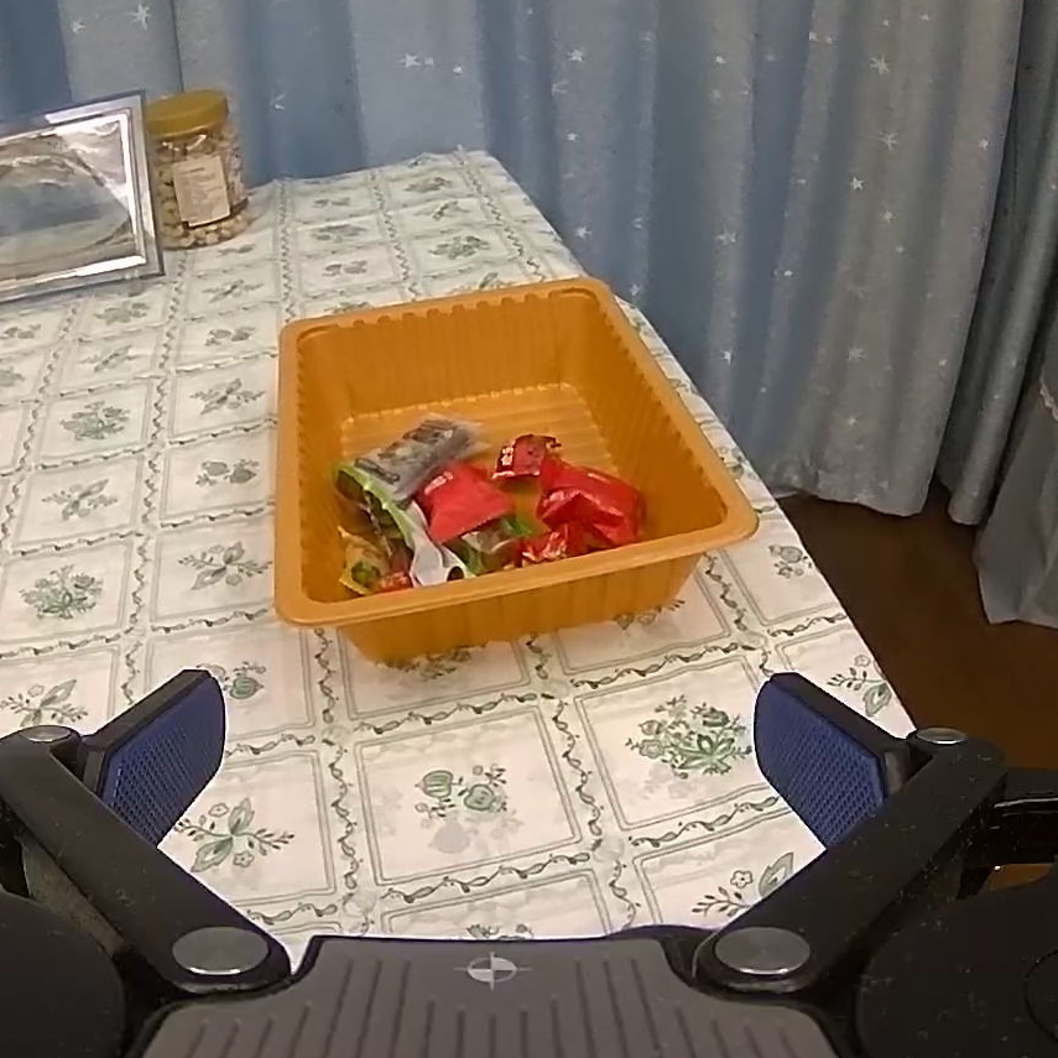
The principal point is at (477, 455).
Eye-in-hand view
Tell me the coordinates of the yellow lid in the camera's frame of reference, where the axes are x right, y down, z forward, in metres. (-0.289, -0.336, 0.804)
